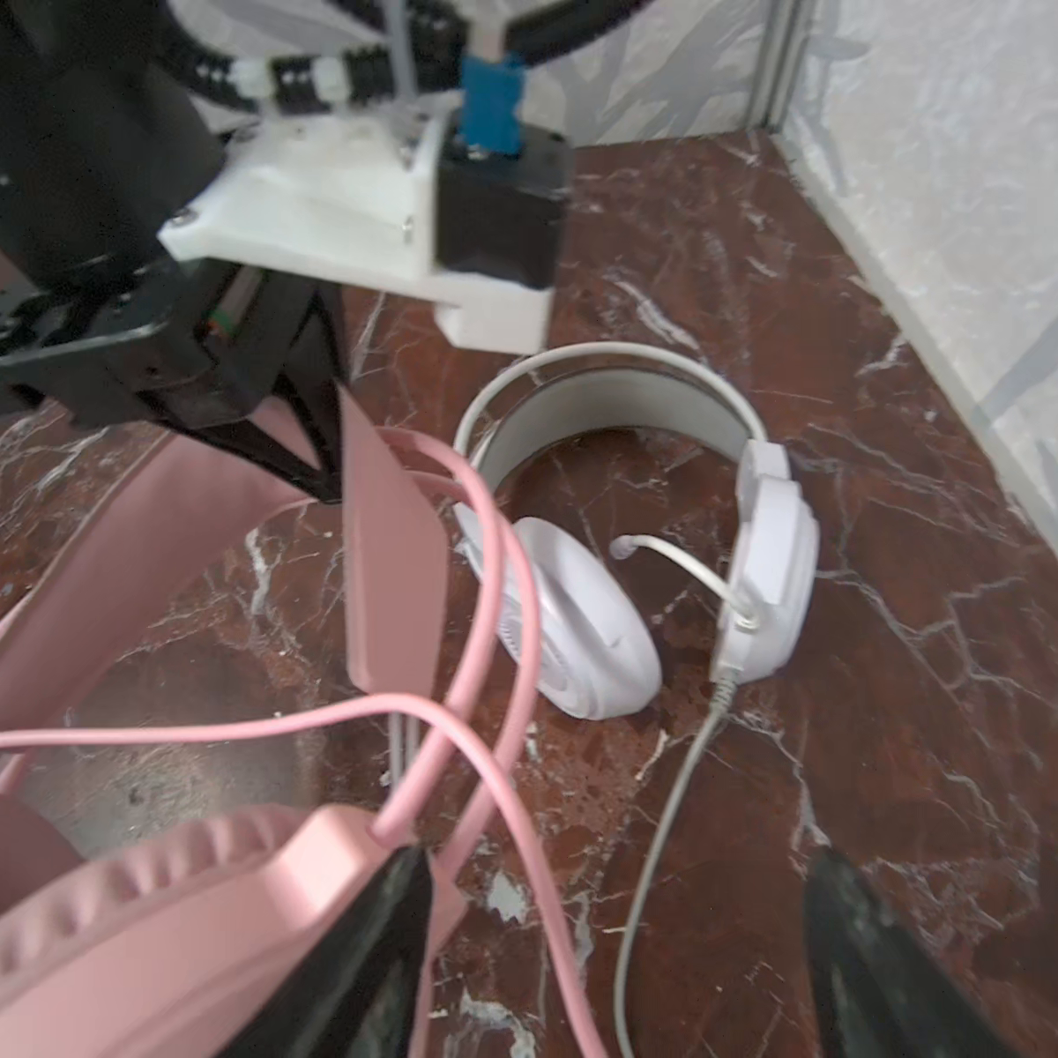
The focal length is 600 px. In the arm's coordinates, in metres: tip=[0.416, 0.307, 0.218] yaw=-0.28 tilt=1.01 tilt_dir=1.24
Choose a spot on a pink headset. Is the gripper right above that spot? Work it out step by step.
Pink headset: pixel (164, 967)
Spot straight below the gripper: (567, 904)
Gap right in the image ≈ -0.066 m
Gap up in the image ≈ -0.012 m
Image right, in the arm's axes = (cos(yaw), sin(yaw)) = (cos(-0.28), sin(-0.28)) = (0.961, -0.276)
Image up, in the arm's axes = (-sin(yaw), cos(yaw)) = (0.276, 0.961)
Move = gap right * image right + gap up * image up = -0.066 * (0.961, -0.276) + (-0.012) * (0.276, 0.961) = (-0.067, 0.007) m
Goal = tip + move = (0.416, 0.307) + (-0.067, 0.007) = (0.349, 0.314) m
Length of the move = sqrt((-0.067)^2 + 0.007^2) = 0.067 m
Lined up (within 0.02 m)? 0.067 >= 0.02, so no
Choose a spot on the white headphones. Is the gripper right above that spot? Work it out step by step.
White headphones: pixel (599, 677)
Spot straight below the gripper: (567, 904)
Gap right in the image ≈ 0.008 m
Gap up in the image ≈ 0.073 m
Image right, in the arm's axes = (cos(yaw), sin(yaw)) = (cos(-0.28), sin(-0.28)) = (0.961, -0.276)
Image up, in the arm's axes = (-sin(yaw), cos(yaw)) = (0.276, 0.961)
Move = gap right * image right + gap up * image up = 0.008 * (0.961, -0.276) + 0.073 * (0.276, 0.961) = (0.028, 0.068) m
Goal = tip + move = (0.416, 0.307) + (0.028, 0.068) = (0.444, 0.375) m
Length of the move = sqrt(0.028^2 + 0.068^2) = 0.074 m
Lined up (within 0.02 m)? 0.074 >= 0.02, so no
